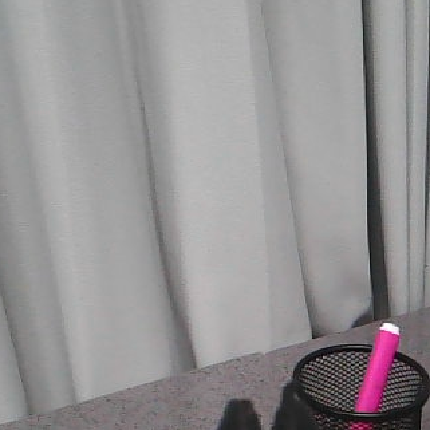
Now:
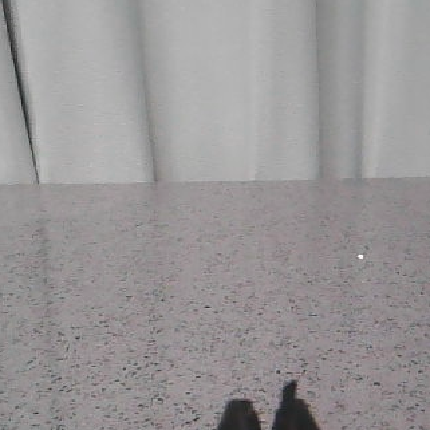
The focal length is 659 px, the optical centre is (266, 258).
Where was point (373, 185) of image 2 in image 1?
[89, 416]
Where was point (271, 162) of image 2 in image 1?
out of view
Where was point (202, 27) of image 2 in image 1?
out of view
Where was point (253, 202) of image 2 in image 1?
out of view
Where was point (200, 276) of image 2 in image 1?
out of view
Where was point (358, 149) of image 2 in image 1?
[67, 371]
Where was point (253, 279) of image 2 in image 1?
out of view
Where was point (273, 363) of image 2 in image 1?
out of view
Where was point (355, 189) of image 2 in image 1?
out of view
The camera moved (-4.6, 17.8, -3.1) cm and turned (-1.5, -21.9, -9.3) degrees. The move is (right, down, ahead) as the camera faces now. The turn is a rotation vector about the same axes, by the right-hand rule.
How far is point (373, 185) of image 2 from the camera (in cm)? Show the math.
In image 1: (89, 416)
Lens distortion: small
With the camera's turn undone = (89, 416) rotated by (1.5, 21.9, 9.3) degrees = (324, 383)
Parallax in y = 383 - 185 = 198 px
Pixels from centre = 383 - 258 = 125 px
Depth = (focal length * move down - pixels from centre * move ahead) / parallax = (659 * 17.8 - 125 * (-3.1)) / 198 = (11730.2 - (-387.5)) / 198 = 12117.7 / 198 = 61.2 cm
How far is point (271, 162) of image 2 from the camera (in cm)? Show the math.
In image 1: out of view, so can't triangulate
Estimated depth ≈ 61.7 cm
